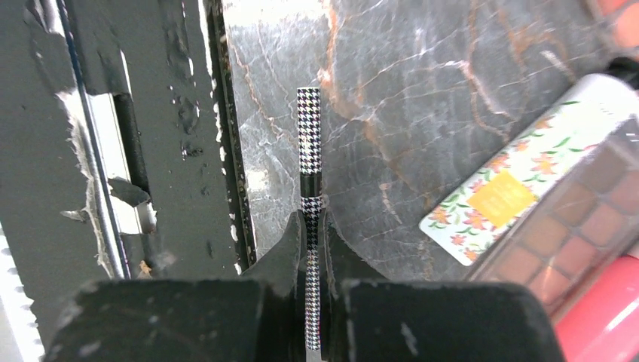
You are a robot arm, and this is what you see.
> Estimate the camera's range to point (217, 169). In centimeters, please. Format: JSON
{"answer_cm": 15.9}
> Estimate the camera's range to point (213, 236). In centimeters, please. Format: JSON
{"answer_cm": 16.8}
> Estimate the camera's range to point (174, 79). In centimeters, please. Format: JSON
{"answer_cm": 14.8}
> Estimate the camera's range to point (608, 341). In centimeters, please. Format: JSON
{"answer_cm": 15.8}
> Estimate the camera's range to point (445, 77). In centimeters, please. Format: JSON
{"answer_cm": 15.3}
> Estimate the camera's range to point (427, 53). In centimeters, please. Format: JSON
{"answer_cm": 15.0}
